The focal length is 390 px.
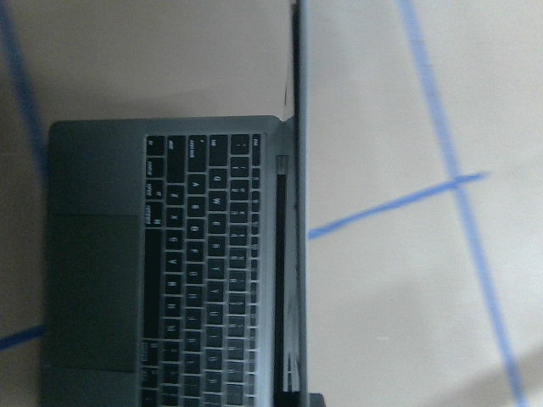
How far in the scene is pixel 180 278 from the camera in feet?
0.914

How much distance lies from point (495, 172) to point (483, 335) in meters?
0.181

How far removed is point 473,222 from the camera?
43.5 centimetres

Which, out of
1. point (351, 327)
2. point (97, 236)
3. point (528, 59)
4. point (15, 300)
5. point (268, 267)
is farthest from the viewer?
point (528, 59)

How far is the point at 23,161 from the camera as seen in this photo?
1.175 feet

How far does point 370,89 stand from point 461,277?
0.227 m

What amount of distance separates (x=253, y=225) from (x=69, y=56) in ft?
0.840

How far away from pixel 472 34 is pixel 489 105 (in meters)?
0.083

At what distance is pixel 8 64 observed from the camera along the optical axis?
36.0cm

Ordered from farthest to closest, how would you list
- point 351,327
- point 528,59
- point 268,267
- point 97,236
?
1. point 528,59
2. point 351,327
3. point 97,236
4. point 268,267

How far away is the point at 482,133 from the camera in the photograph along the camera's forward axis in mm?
442

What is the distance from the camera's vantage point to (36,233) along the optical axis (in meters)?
0.356

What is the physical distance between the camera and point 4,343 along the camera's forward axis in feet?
1.140

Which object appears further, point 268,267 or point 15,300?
point 15,300

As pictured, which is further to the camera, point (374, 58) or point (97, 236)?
point (374, 58)

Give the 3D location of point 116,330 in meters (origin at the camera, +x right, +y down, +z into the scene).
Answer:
(-0.112, 0.090, 0.285)

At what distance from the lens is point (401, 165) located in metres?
0.424

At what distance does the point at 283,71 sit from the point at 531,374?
431mm

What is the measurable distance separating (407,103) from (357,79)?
0.062 meters

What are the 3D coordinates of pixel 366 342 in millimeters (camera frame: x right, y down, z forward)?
(98, 142, 409)

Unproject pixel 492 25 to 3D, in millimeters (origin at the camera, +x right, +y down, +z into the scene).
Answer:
(253, -207, 450)

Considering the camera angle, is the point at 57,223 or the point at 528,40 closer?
the point at 57,223

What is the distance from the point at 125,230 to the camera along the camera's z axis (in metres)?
0.286
